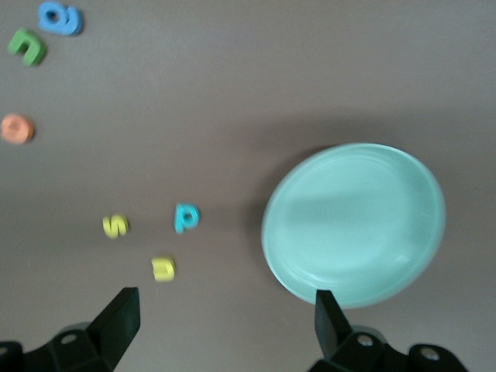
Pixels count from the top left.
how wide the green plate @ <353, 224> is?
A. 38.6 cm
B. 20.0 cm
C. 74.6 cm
B
